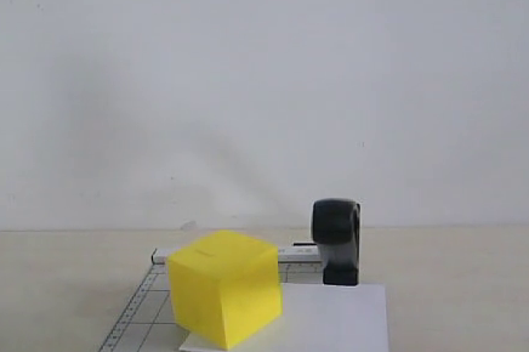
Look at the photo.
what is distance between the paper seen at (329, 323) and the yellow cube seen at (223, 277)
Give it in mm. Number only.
94
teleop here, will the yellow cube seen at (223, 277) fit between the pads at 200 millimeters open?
yes
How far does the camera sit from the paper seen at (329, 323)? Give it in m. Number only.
0.450
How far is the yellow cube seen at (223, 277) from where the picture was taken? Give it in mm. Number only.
410
